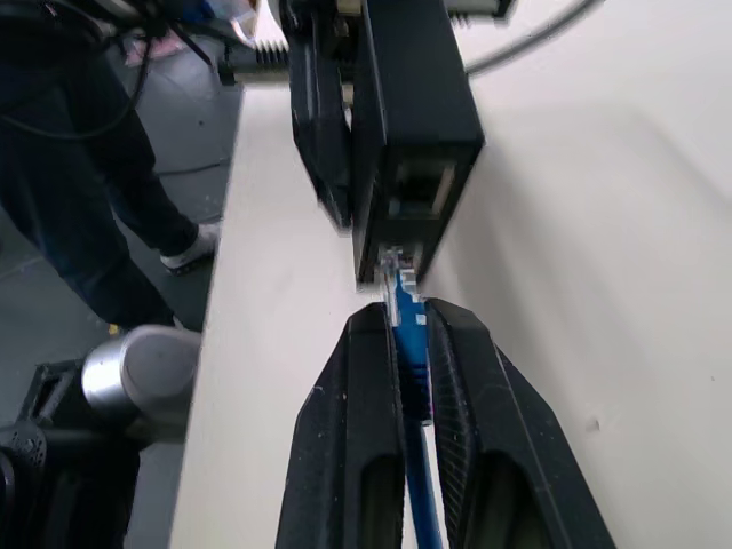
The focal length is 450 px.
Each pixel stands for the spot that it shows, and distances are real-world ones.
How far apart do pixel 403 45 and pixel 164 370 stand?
12.99 inches

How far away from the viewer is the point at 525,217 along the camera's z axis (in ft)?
0.741

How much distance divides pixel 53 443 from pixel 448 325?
0.319m

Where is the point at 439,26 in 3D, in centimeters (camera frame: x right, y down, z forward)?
(1.6, -5.0, 9.0)

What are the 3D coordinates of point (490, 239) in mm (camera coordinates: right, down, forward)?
(64, -17, 224)

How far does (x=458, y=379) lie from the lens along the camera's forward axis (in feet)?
0.223

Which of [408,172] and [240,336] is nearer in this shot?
[408,172]

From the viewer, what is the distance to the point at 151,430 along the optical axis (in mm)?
350

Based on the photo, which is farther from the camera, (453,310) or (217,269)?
(217,269)

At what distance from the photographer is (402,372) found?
0.285 feet

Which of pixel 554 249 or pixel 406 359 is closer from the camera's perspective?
pixel 406 359

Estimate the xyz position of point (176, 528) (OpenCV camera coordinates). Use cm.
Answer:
(-7.4, 10.3, 18.0)

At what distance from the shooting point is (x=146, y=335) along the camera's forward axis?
352 millimetres

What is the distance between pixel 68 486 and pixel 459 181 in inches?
13.06

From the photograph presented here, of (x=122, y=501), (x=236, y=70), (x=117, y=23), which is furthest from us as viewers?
(x=122, y=501)

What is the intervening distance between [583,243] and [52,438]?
341 millimetres

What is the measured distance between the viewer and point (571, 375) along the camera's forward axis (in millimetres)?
180

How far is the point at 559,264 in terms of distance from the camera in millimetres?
208

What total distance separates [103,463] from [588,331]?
1.086 ft

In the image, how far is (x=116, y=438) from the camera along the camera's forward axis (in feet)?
1.113

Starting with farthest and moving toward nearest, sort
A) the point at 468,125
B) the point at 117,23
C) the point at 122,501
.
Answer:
the point at 122,501
the point at 117,23
the point at 468,125

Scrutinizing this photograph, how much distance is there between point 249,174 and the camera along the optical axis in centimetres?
28.6
